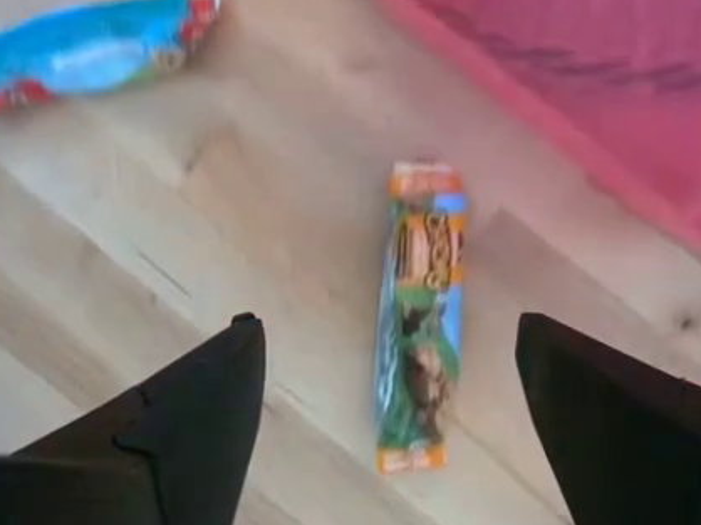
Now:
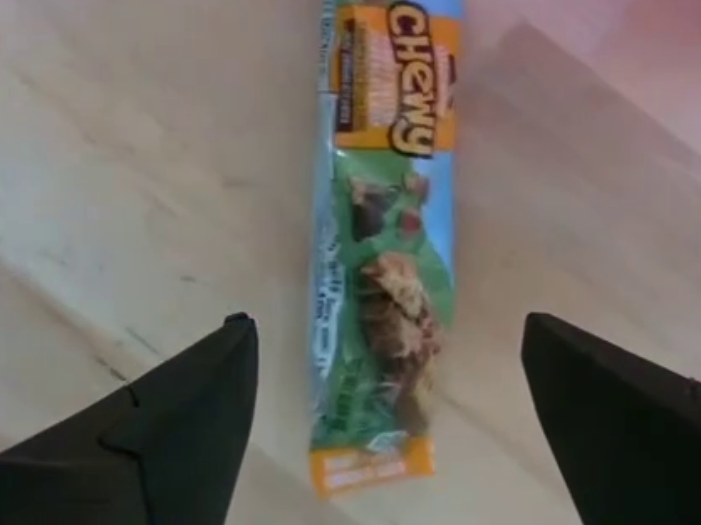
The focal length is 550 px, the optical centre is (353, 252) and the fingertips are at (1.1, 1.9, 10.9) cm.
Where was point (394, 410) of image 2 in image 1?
[423, 428]
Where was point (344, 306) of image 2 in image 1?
[396, 370]
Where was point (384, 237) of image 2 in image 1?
[420, 334]
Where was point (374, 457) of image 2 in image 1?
[412, 454]
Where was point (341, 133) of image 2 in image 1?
[398, 279]
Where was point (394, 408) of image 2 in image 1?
[423, 427]
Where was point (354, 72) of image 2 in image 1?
[406, 250]
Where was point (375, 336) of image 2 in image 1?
[413, 388]
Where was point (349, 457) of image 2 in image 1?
[398, 454]
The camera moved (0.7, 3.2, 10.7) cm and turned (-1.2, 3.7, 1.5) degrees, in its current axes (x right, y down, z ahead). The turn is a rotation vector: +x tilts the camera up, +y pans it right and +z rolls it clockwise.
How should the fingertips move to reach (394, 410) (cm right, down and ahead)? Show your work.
Same point in image 1: (423, 428)
Lens distortion: small
Without the rotation = (423, 428) rotated by (1.2, -3.7, -1.5) degrees = (391, 413)
Shift in x = 391 - 394 = -3 px, too small to triangulate
Estimated depth ≈ 13.1 cm
Right of the camera = (x - centre x) · depth / focal length = (394 - 353) · 13.1 / 550 = 1.0 cm
Down from the camera = (y - centre y) · depth / focal length = (410 - 252) · 13.1 / 550 = 3.8 cm
From the fingertips = (right, down, depth) - fingertips = (1.0, 3.8, 13.1) - (1.1, 1.9, 10.9) = (-0.1, 1.9, 2.2) cm
Between the fingers? no
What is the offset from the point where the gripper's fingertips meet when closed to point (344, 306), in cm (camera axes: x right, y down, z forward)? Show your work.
Same point in image 1: (396, 370)
Lens distortion: small
Without the rotation = (396, 370) rotated by (1.2, -3.7, -1.5) degrees = (363, 357)
Shift in y = 357 - 306 = 51 px
Pixels from centre = 357 - 252 = 105 px
Depth = (focal length · move down - pixels from centre · move ahead) / shift = (550 · 3.2 - 105 · 10.7) / 51 = (1760 - 1123.5) / 51 = 636.5 / 51 = 12.5 cm
Right of the camera = (x - centre x) · depth / focal length = (344 - 353) · 12.5 / 550 = -0.2 cm
Down from the camera = (y - centre y) · depth / focal length = (306 - 252) · 12.5 / 550 = 1.2 cm
From the fingertips = (right, down, depth) - fingertips = (-0.2, 1.2, 12.5) - (1.1, 1.9, 10.9) = (-1.3, -0.7, 1.6) cm
Between the fingers? no
